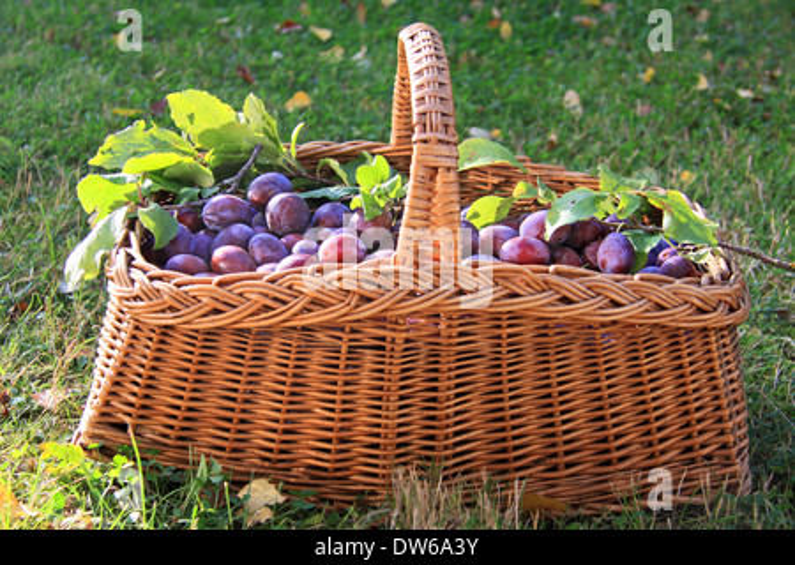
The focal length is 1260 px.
Depth of the wicker basket from the viewer, in cm? A rough figure will do.
83 cm
Depth of the single plum at (539, 228) from the viewer, in cm? A rough figure will do.
94 cm
Depth of the woven basket handle from the viewer, in cm? A rough figure will do.
81 cm
Depth of the plum tree branch at (242, 172) from the viewer, in cm? A rough figure will do.
97 cm
Depth of the green leaf at (138, 145) from the viewer, in cm? A rough figure will do.
98 cm
Depth of the spot at (36, 301) from the viewer, in cm? A rough figure will do.
110 cm
